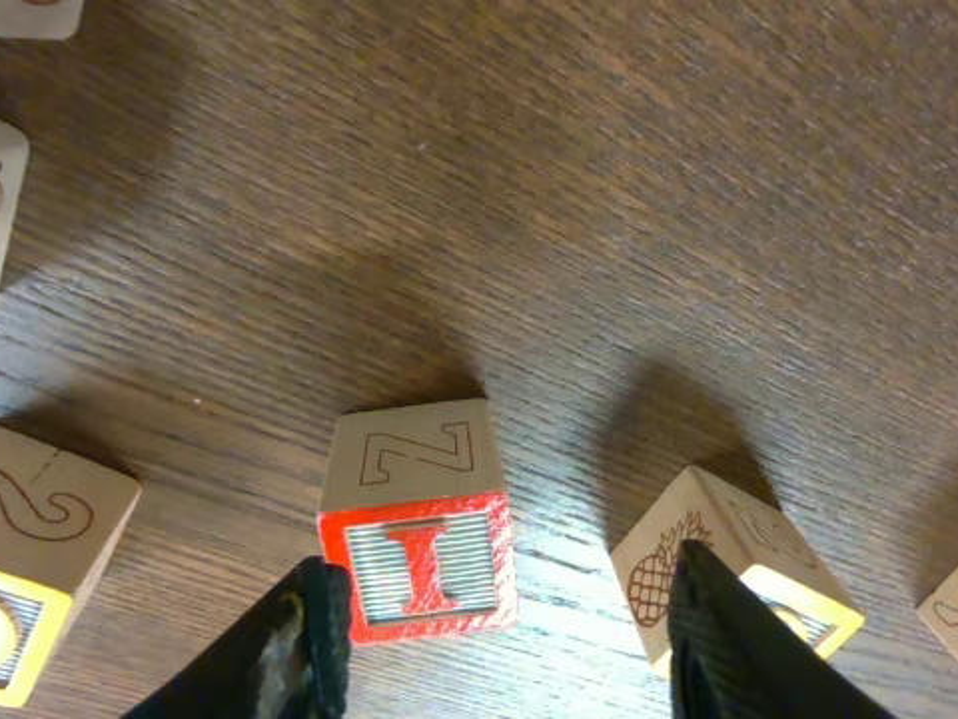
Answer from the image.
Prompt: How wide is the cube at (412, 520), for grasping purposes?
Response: roughly 1.2 inches

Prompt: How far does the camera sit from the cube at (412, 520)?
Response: roughly 4.1 inches

